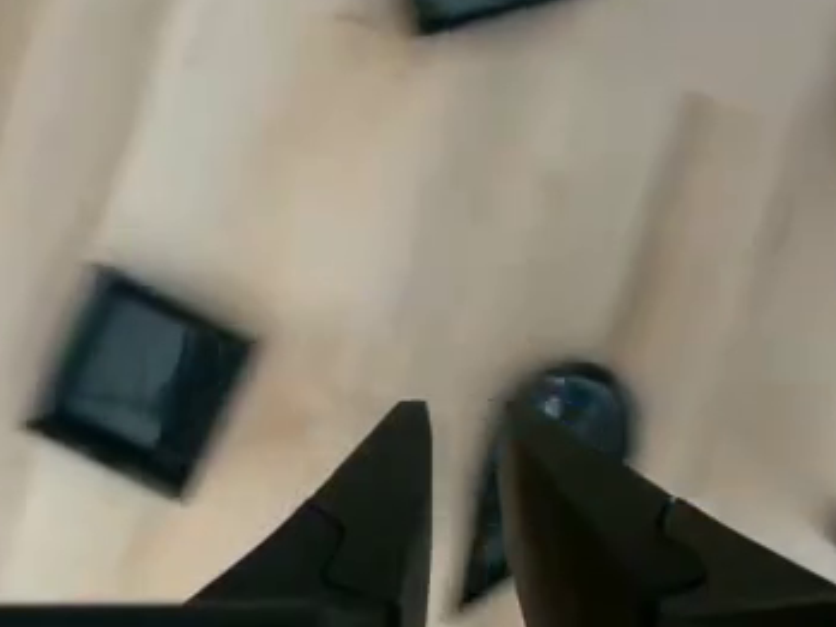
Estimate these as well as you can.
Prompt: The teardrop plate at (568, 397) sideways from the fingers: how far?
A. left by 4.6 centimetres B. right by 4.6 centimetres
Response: B. right by 4.6 centimetres

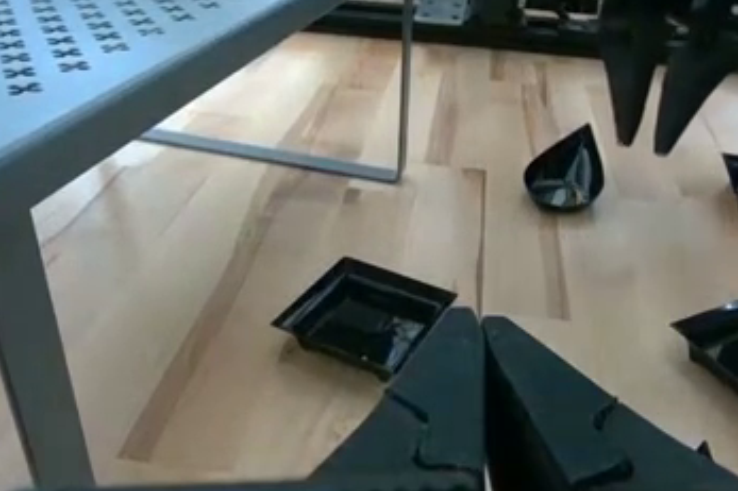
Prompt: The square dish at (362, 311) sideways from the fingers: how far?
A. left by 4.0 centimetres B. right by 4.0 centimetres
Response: A. left by 4.0 centimetres

